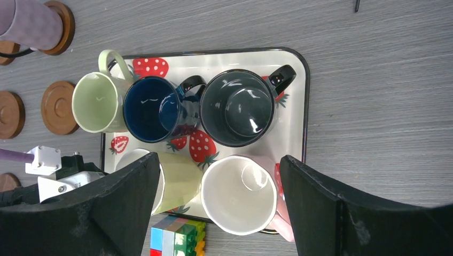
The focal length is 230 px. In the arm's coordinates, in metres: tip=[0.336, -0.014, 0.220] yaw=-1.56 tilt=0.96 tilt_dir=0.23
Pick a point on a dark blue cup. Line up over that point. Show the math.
Dark blue cup: at (161, 108)
Spot straight below the gripper: (262, 149)
Offset right in the picture ~ -0.156 m
Offset up in the picture ~ 0.066 m
Picture right, in the arm's axes = (cos(yaw), sin(yaw)) = (cos(-1.56), sin(-1.56)) = (0.011, -1.000)
Picture up, in the arm's axes = (-sin(yaw), cos(yaw)) = (1.000, 0.011)
Move = offset right * picture right + offset up * picture up = -0.156 * (0.011, -1.000) + 0.066 * (1.000, 0.011) = (0.064, 0.157) m
New position = tip + move = (0.336, -0.014) + (0.064, 0.157) = (0.400, 0.143) m
Distance to move = sqrt(0.064**2 + 0.157**2) = 0.170 m
Lined up already (within 0.02 m)? 0.170 >= 0.02, so no
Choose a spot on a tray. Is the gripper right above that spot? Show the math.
Tray: at (172, 66)
Spot straight below the gripper: (262, 149)
Offset right in the picture ~ -0.149 m
Offset up in the picture ~ 0.139 m
Picture right, in the arm's axes = (cos(yaw), sin(yaw)) = (cos(-1.56), sin(-1.56)) = (0.011, -1.000)
Picture up, in the arm's axes = (-sin(yaw), cos(yaw)) = (1.000, 0.011)
Move = offset right * picture right + offset up * picture up = -0.149 * (0.011, -1.000) + 0.139 * (1.000, 0.011) = (0.137, 0.151) m
New position = tip + move = (0.336, -0.014) + (0.137, 0.151) = (0.473, 0.137) m
Distance to move = sqrt(0.137**2 + 0.151**2) = 0.204 m
Lined up (within 0.02 m)? 0.204 >= 0.02, so no
